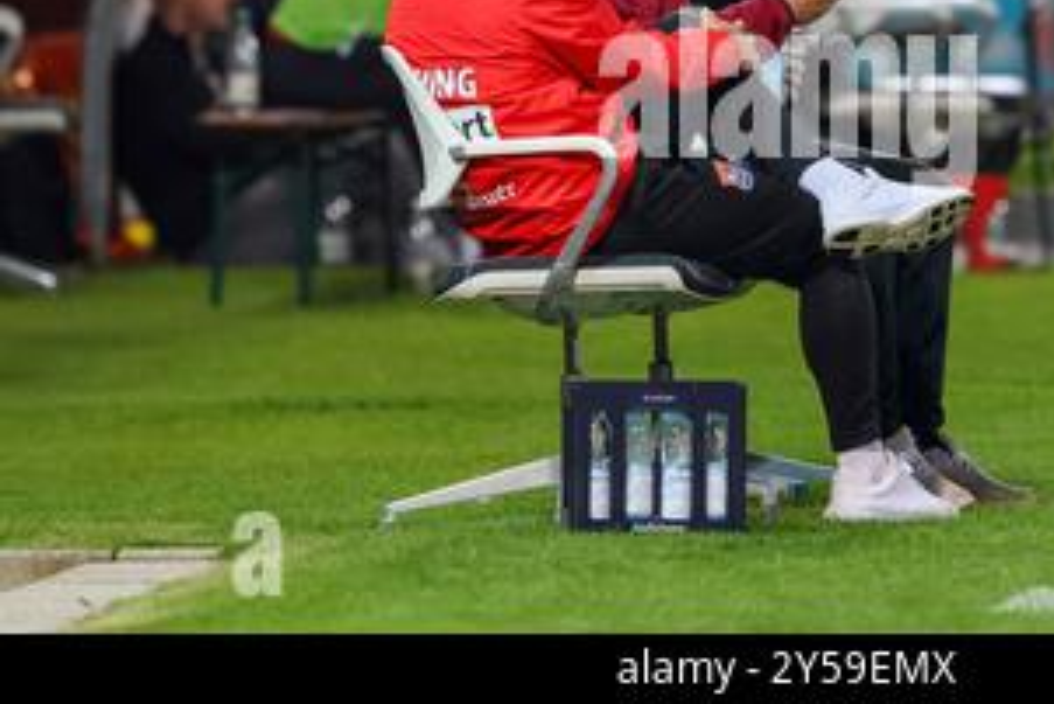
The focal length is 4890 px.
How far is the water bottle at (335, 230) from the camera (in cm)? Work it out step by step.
Endpoints: (336, 195), (335, 265)
Actual span ≈ 25.6 cm
Span in pixels = √((336 - 335)² + (265 - 195)²) = 70 px
Depth = focal length × actual span / span in pixels = 4890 × 25.6 / 70 = 1788.3 cm
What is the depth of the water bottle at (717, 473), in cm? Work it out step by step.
Endpoints: (717, 412), (717, 521)
Actual span ≈ 23.4 cm
Span in pixels = 521 - 412 = 109 px
Depth = focal length × actual span / span in pixels = 4890 × 23.4 / 109 = 1049.8 cm
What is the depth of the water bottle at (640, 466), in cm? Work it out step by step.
Endpoints: (640, 410), (639, 521)
Actual span ≈ 23.9 cm
Span in pixels = √((640 - 639)² + (521 - 410)²) = 111 px
Depth = focal length × actual span / span in pixels = 4890 × 23.9 / 111 = 1052.9 cm
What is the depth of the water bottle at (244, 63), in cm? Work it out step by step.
Endpoints: (241, 7), (241, 107)
Actual span ≈ 34.9 cm
Span in pixels = 107 - 7 = 100 px
Depth = focal length × actual span / span in pixels = 4890 × 34.9 / 100 = 1706.6 cm
